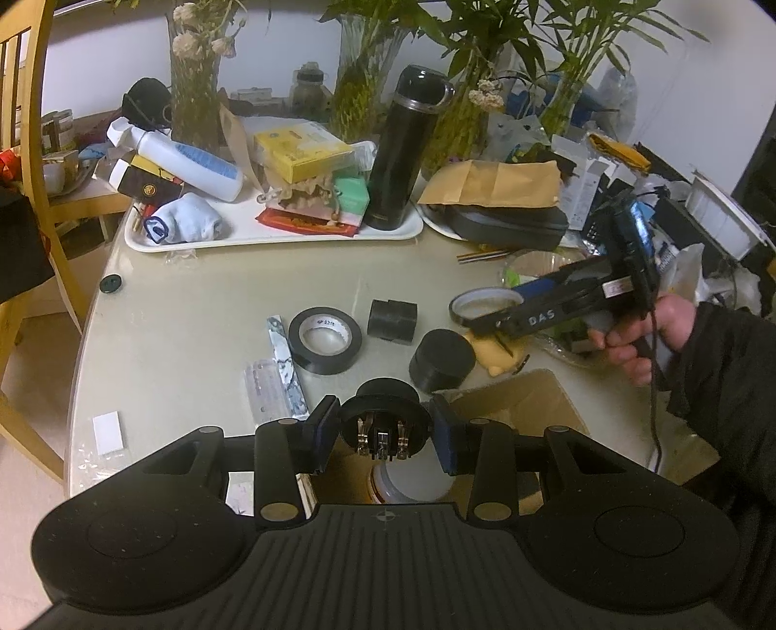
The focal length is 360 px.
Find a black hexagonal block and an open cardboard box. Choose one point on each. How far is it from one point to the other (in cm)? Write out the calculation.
Black hexagonal block: pixel (393, 320), depth ~ 35.6 cm
Open cardboard box: pixel (524, 402), depth ~ 33.1 cm
Difference in the image plane ~ 15.3 cm
Depth difference = 35.6 - 33.1 = 2.5 cm
Total distance = sqrt(difference in the image plane**2 + depth difference**2) = sqrt(15.3**2 + 2.5**2) = 15.5 cm
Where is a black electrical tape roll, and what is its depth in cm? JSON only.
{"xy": [325, 339], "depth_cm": 36.2}
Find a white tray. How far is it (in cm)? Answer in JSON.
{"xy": [272, 235], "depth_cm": 44.3}
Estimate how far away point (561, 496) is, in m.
0.059
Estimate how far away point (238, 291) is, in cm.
37.6
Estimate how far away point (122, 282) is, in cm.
33.9
